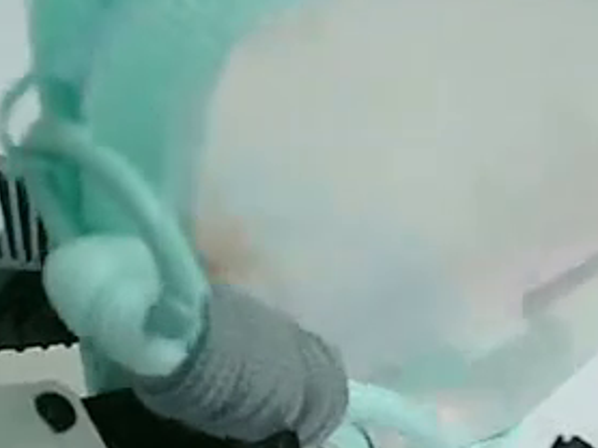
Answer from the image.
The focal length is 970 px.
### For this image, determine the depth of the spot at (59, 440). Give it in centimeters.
12.7 centimetres.

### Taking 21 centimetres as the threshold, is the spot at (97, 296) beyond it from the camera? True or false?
False.

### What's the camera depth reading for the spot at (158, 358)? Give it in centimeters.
11.5 centimetres.

